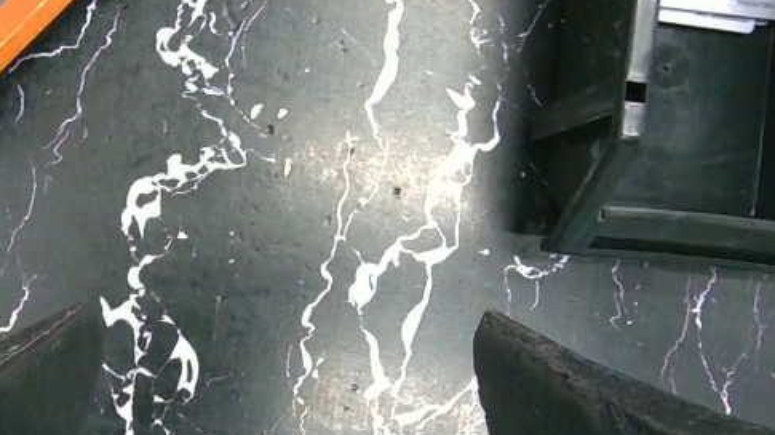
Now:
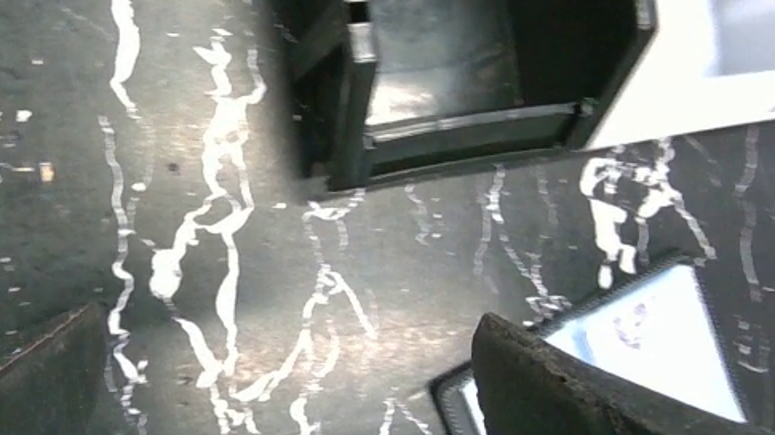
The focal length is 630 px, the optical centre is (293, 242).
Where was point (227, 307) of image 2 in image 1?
[410, 332]
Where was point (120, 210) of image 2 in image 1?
[339, 216]
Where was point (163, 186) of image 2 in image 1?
[384, 205]
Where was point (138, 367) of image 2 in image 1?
[315, 361]
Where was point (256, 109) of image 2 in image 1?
[485, 157]
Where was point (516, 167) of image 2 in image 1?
[734, 277]
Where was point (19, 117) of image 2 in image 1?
[278, 114]
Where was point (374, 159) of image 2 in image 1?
[599, 231]
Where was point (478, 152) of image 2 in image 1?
[703, 252]
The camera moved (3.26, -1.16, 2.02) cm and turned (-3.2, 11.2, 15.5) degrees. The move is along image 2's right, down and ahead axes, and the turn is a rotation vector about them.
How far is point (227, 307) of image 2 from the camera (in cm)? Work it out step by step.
Match in image 1: (410, 332)
Lens distortion: small
Corrected for the turn = (410, 332) rotated by (3.2, -11.2, -15.5) degrees = (301, 278)
Shift in x = 301 - 227 = 74 px
Pixels from centre = 301 - 293 = 8 px
Depth = (focal length * move right - pixels from centre * move ahead) / shift = (630 * 3.26 - 8 * 2.02) / 74 = (2053.8 - 16.16) / 74 = 2037.64 / 74 = 27.5 cm
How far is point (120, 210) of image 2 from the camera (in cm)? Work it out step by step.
Match in image 1: (339, 216)
Lens distortion: small
Corrected for the turn = (339, 216) rotated by (3.2, -11.2, -15.5) degrees = (203, 186)
Shift in x = 203 - 120 = 83 px
Pixels from centre = 203 - 293 = -90 px
Depth = (focal length * move right - pixels from centre * move ahead) / shift = (630 * 3.26 - (-90) * 2.02) / 83 = (2053.8 - (-181.8)) / 83 = 2235.6 / 83 = 26.9 cm
